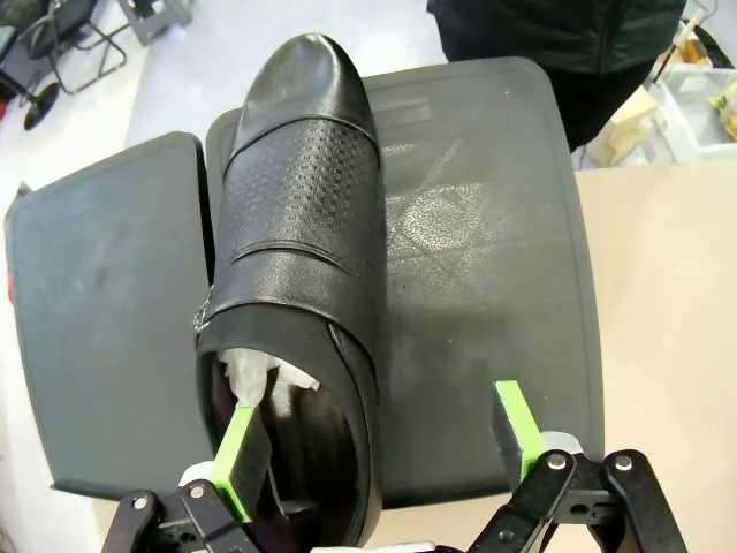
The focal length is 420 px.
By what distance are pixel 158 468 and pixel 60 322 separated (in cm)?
13.3

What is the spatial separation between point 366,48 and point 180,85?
87.9 cm

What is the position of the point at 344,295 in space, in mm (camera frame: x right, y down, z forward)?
(-10, 4, 152)

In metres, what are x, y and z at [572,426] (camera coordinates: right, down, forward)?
(0.119, 0.084, 0.217)

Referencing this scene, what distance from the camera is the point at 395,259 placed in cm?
22.9

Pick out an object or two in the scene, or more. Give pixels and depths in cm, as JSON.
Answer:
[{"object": "stand", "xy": [471, 254], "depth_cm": 22.3}, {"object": "shoe", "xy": [294, 207], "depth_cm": 16.2}]

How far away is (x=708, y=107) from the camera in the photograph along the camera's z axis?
118.6 centimetres

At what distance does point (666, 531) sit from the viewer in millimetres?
60

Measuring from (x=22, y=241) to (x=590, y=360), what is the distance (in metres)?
0.427

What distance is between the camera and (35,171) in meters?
1.748

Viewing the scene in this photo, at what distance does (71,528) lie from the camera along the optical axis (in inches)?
42.57

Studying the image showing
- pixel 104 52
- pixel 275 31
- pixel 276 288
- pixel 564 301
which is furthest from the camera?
pixel 104 52

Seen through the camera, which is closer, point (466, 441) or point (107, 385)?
point (466, 441)

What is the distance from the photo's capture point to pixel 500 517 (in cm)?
7.5

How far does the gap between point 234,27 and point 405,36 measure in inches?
34.00

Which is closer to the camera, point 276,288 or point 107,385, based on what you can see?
point 276,288

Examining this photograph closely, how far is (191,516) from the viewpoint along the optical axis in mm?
82

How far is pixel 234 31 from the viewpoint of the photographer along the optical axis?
66.38 inches
